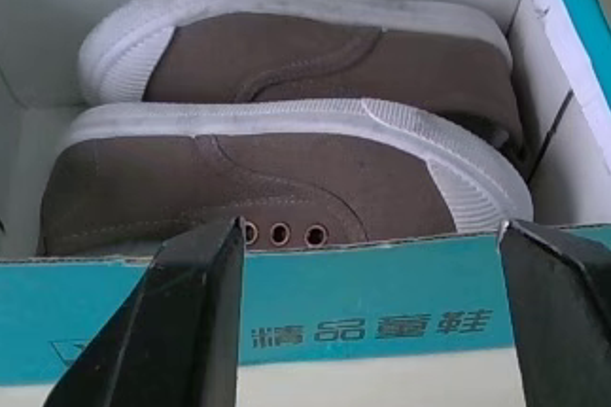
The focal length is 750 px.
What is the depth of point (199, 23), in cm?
25.1
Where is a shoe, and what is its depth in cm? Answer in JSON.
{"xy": [318, 173], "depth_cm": 22.9}
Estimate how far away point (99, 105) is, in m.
0.267
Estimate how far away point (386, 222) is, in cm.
22.6
